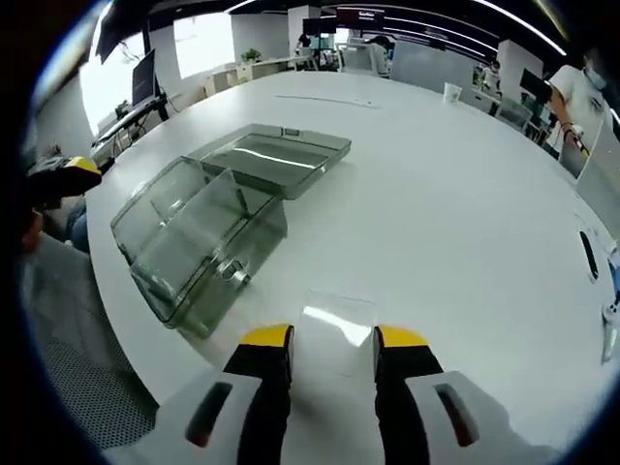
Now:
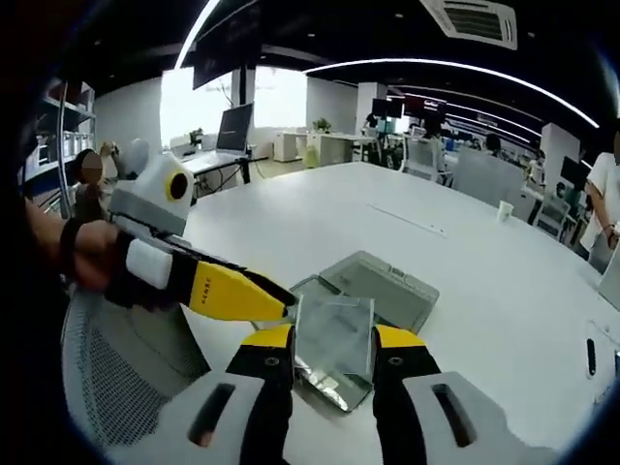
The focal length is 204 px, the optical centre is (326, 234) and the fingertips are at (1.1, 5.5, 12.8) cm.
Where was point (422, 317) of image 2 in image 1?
[321, 169]
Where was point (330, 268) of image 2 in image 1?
[206, 147]
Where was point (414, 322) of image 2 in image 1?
[304, 176]
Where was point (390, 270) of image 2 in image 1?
[283, 133]
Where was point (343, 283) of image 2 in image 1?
[218, 158]
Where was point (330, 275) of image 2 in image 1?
[206, 155]
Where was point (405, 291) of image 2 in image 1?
[301, 151]
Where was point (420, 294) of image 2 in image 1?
[321, 149]
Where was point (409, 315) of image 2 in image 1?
[299, 170]
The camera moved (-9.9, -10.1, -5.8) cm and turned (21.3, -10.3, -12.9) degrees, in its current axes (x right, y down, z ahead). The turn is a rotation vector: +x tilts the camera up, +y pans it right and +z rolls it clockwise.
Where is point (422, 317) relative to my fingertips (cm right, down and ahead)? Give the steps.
In image 1: (321, 169)
Lens distortion: too large to triangulate
Estimated depth: about 24.3 cm
Right of the camera: about 13.3 cm
Down from the camera: about 11.5 cm
From the fingertips = (right, down, depth) - fingertips = (13.3, 11.5, 24.3) - (1.1, 5.5, 12.8) = (12.2, 6.0, 11.5) cm
Between the fingers? no
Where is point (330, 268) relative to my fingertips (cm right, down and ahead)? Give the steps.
In image 1: (206, 147)
Lens distortion: too large to triangulate
Estimated depth: about 32.2 cm
Right of the camera = (x - centre x) * depth / focal length = (330 - 326) * 32.2 / 204 = 0.6 cm
Down from the camera = (y - centre y) * depth / focal length = (268 - 234) * 32.2 / 204 = 5.4 cm
From the fingertips = (right, down, depth) - fingertips = (0.6, 5.4, 32.2) - (1.1, 5.5, 12.8) = (-0.5, -0.1, 19.4) cm
Between the fingers? no
